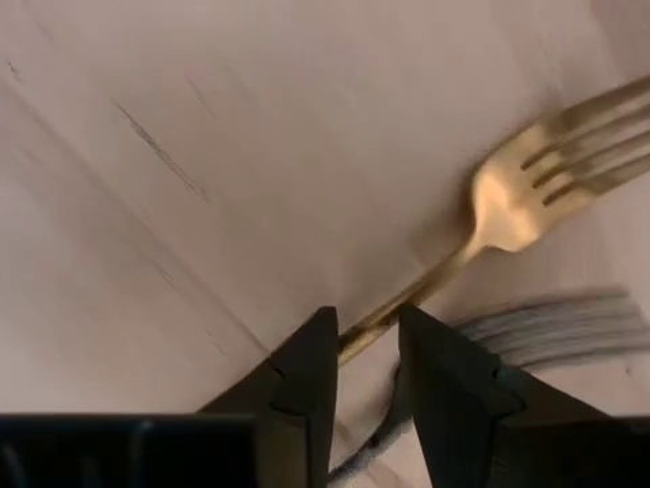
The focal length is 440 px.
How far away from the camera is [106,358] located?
4.33 inches

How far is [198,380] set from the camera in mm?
115

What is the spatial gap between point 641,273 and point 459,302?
54mm

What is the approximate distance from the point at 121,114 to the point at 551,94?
0.10 metres

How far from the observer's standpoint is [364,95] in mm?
98

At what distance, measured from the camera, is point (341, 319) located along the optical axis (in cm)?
11.5

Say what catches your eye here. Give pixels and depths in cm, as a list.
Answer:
- silver fork (553, 330): 12.4 cm
- gold fork (539, 176): 10.8 cm

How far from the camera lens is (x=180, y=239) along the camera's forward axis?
0.10m

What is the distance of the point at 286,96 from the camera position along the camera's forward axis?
0.315ft

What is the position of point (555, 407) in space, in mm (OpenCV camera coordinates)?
(32, 23, 60)

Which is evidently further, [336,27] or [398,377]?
[398,377]

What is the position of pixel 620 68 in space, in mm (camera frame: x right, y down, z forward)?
(70, -42, 103)

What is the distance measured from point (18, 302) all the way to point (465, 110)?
0.11m

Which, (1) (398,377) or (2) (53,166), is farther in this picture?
(1) (398,377)

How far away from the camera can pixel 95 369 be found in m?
0.11

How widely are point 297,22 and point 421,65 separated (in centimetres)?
2.9

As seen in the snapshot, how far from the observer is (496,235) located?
11.0cm
